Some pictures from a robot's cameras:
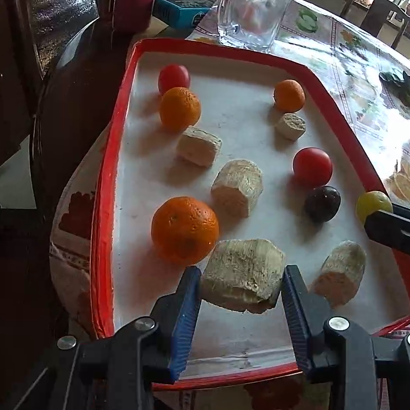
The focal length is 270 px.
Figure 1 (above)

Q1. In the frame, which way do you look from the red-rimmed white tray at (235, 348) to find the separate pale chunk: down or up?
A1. Up

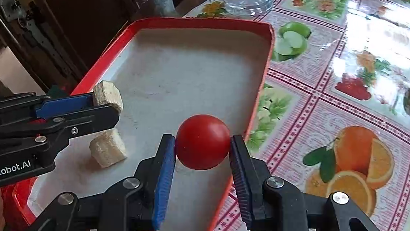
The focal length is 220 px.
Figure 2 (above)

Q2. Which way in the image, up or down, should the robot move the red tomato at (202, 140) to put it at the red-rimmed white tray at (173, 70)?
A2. Up

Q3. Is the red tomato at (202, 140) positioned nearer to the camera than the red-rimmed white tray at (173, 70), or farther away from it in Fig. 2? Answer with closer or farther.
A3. Closer

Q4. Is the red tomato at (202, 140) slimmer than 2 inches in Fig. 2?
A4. Yes

